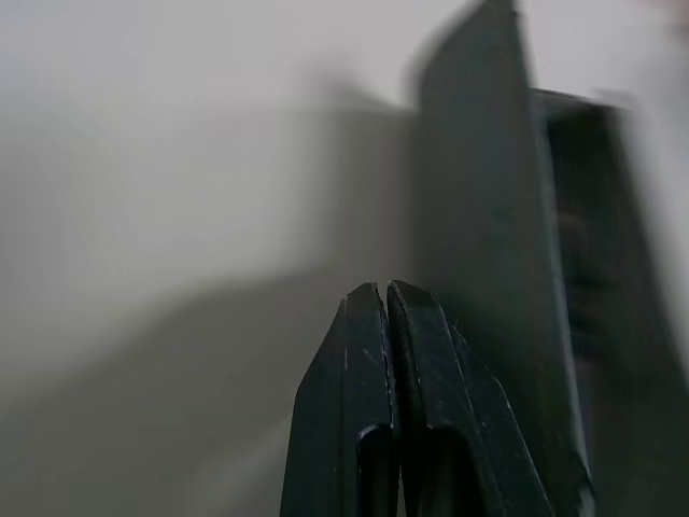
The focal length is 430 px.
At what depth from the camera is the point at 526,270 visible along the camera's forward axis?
0.254ft

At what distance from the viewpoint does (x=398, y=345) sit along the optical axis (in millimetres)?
72

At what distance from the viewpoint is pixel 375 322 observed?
75 millimetres

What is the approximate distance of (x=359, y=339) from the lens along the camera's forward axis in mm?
70

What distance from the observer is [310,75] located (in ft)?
0.532

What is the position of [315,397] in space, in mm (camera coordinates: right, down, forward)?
(-4, 20, 63)

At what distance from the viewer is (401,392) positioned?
0.215ft

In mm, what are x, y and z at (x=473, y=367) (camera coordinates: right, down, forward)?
(21, 17, 68)

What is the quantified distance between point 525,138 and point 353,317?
2.01 inches

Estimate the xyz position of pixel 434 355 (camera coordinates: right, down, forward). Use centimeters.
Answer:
(1.4, 1.5, 6.7)

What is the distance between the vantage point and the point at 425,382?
0.062 meters

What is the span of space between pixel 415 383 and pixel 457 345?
0.041 feet

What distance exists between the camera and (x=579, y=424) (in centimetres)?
6.5

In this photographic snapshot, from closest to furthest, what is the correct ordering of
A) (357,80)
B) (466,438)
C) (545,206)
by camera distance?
(466,438)
(545,206)
(357,80)

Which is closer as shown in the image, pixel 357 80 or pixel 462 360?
pixel 462 360

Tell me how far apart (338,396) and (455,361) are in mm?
19

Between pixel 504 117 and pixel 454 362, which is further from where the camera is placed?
pixel 504 117

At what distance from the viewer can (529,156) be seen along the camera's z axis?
0.085 metres

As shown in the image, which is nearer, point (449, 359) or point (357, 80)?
point (449, 359)

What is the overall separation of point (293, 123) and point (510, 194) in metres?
0.091

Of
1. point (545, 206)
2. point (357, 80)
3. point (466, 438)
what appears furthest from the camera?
point (357, 80)

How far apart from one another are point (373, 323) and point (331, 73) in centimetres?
12.4
